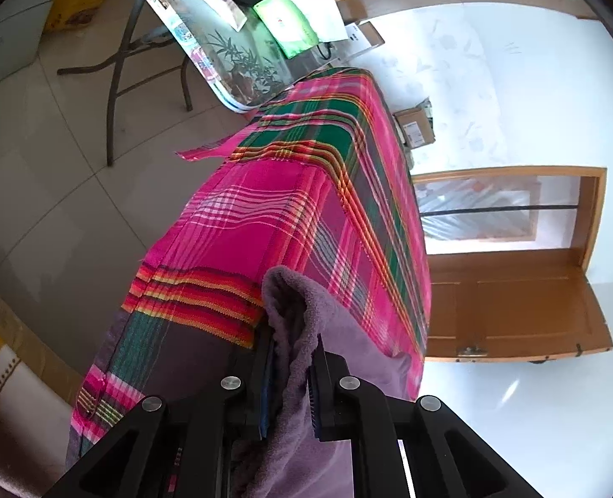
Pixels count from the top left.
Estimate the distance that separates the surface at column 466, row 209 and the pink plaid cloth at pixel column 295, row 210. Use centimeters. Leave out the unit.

199

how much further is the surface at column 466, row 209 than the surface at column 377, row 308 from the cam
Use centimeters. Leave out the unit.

142

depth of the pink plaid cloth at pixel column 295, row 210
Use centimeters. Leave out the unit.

15

